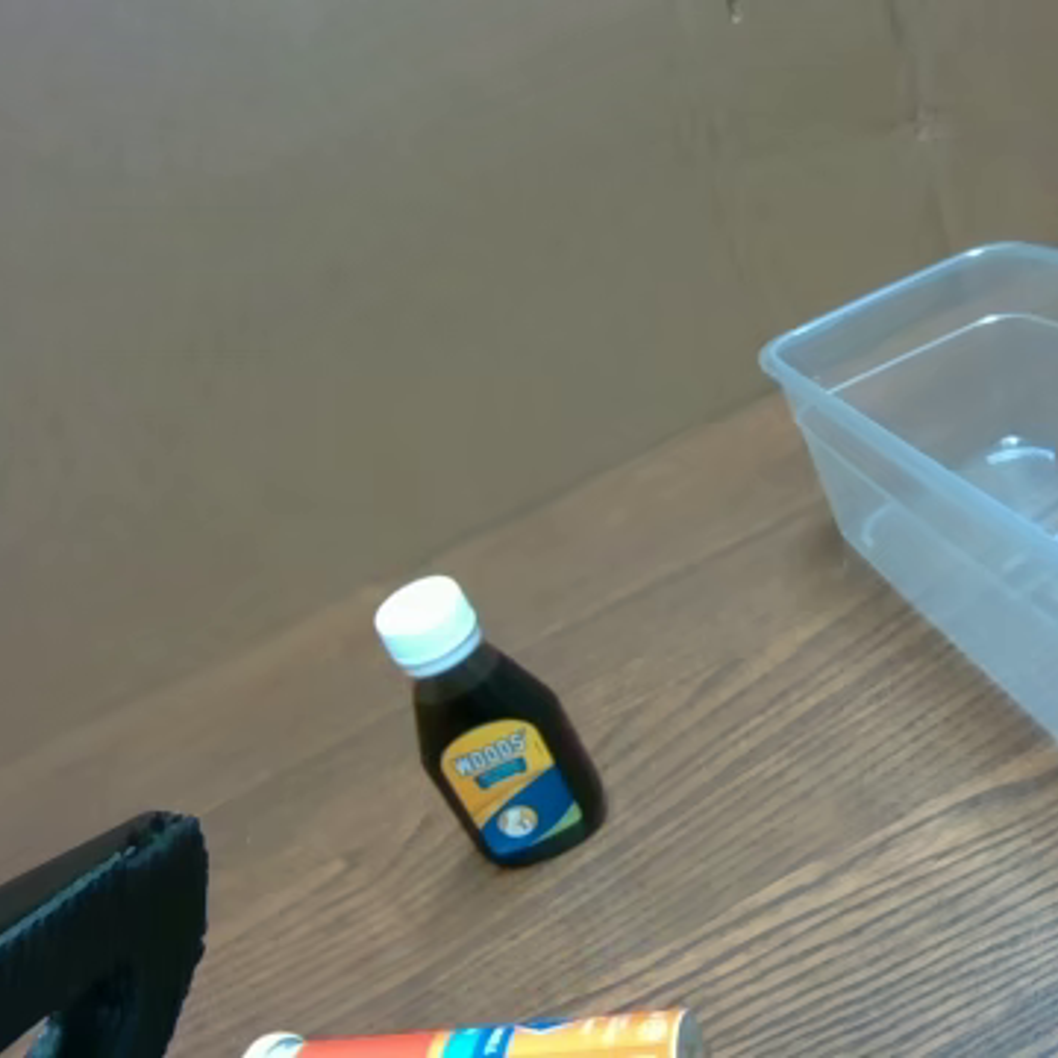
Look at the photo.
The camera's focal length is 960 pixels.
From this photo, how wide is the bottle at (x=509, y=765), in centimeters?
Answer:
roughly 4.8 cm
